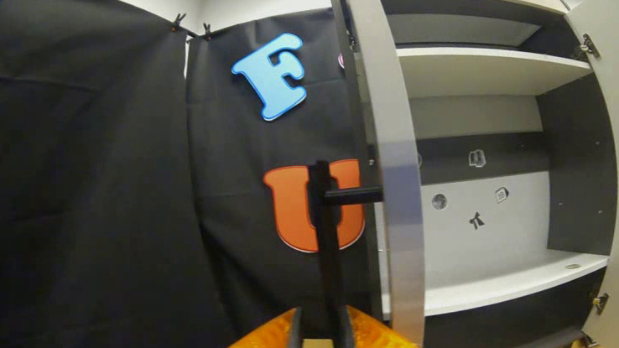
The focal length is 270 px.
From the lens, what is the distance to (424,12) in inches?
15.68

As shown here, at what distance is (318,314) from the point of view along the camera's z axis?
2.721ft

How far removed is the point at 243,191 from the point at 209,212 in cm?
15.3

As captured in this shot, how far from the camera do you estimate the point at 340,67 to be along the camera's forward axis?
0.836m

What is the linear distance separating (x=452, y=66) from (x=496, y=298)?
0.449m

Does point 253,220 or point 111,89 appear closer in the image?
point 111,89

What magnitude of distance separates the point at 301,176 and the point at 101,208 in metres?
0.612

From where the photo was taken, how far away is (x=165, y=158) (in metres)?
0.767

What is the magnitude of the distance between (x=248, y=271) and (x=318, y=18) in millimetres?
1060

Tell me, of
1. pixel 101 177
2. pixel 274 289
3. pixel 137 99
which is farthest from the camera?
pixel 274 289

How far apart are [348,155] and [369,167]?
1.799 feet

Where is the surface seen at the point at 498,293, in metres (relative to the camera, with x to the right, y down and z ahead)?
(0.319, 0.224, 0.328)

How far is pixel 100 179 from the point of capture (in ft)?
1.836

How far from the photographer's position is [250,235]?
2.820 ft

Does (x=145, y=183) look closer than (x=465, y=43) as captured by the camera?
No

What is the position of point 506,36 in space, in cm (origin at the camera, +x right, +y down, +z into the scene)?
(46.1, -39.7, 43.6)

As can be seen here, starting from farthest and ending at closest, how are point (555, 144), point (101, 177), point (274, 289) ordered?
point (274, 289), point (101, 177), point (555, 144)

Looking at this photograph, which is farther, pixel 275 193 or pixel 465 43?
pixel 275 193

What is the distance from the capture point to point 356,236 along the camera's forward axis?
746 mm

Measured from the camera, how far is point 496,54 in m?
0.310

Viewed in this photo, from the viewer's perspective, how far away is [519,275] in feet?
1.281

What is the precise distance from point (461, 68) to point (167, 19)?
3.466 feet

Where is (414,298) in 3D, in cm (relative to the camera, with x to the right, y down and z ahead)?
(4.7, 6.3, 10.2)
